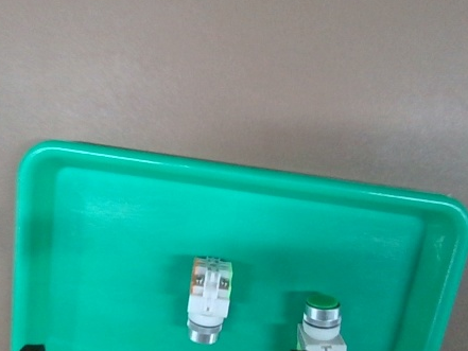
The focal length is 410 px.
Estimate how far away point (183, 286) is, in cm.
34.3
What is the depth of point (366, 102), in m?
0.304
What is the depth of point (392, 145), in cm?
31.0
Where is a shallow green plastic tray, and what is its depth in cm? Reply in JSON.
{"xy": [116, 221], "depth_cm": 33.3}
